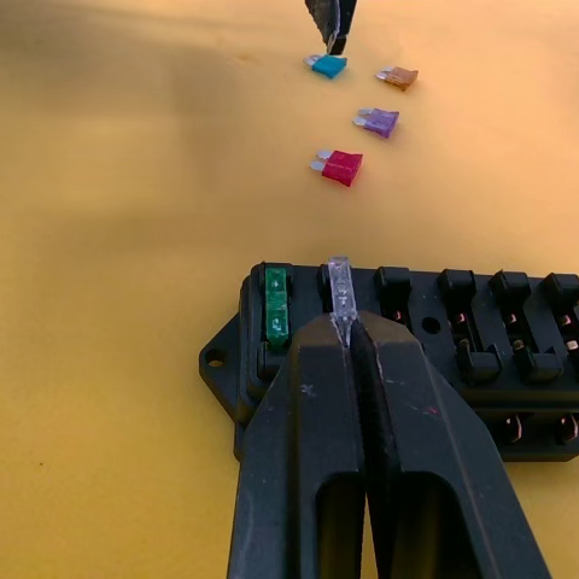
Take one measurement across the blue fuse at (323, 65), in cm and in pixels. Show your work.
Actual span ≈ 2.1 cm
Opposite edges: (305, 62), (343, 69)
Span in the image = sqrt((343 - 305)^2 + (69 - 62)^2) = 39 px
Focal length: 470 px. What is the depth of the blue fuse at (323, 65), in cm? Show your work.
Depth = focal length * actual span / span in the image = 470 * 2.1 / 39 = 25.3 cm
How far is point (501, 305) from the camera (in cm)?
13.5
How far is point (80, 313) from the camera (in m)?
0.140
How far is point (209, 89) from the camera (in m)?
0.225
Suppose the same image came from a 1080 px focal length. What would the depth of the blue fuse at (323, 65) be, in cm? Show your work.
Depth = focal length * actual span / span in the image = 1080 * 2.1 / 39 = 58.2 cm
